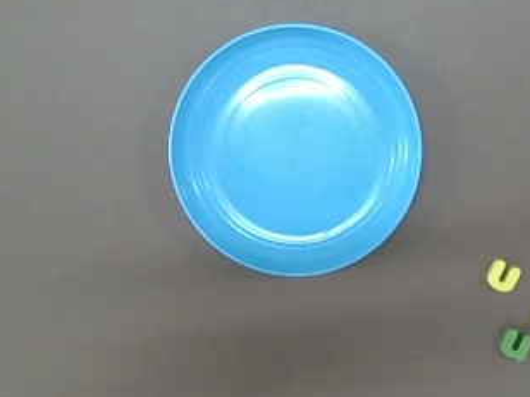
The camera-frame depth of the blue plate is 21.2 inches.
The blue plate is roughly 7.7 inches across.
